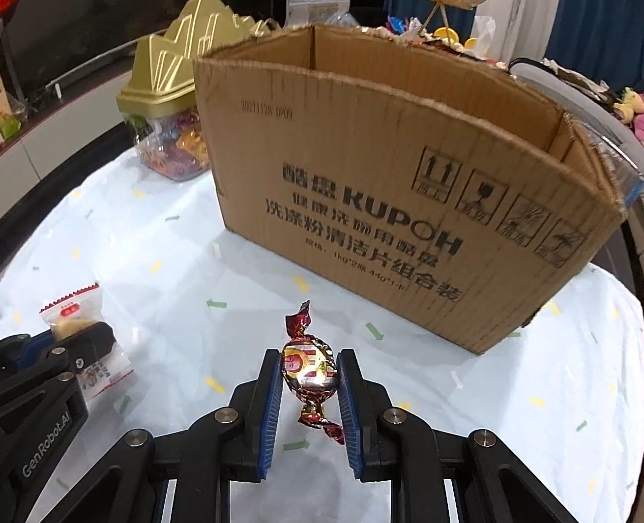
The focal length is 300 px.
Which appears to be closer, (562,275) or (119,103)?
(562,275)

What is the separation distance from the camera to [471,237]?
130mm

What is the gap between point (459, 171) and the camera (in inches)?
4.37

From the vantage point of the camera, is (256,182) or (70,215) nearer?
(256,182)

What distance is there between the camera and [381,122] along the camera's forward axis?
114 mm

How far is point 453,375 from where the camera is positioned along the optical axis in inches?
7.33

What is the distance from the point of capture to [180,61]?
0.220m

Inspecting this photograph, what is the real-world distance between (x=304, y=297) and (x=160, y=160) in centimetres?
22.4

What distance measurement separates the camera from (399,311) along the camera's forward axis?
0.676 ft

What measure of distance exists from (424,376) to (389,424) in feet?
0.434

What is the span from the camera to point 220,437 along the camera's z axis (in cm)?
6.3

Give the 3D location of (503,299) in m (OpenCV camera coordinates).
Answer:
(0.099, 0.020, 0.144)

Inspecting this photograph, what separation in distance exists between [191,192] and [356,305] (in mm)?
200

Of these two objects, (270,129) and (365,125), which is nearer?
(365,125)

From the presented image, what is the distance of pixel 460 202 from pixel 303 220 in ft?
0.329

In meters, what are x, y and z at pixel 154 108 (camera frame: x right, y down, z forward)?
(-0.151, -0.143, 0.223)

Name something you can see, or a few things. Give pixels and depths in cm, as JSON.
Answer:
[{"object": "foil candy", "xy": [310, 371], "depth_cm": 10.5}, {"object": "cardboard box", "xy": [403, 214], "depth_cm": 14.4}]

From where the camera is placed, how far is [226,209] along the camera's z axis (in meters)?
0.229
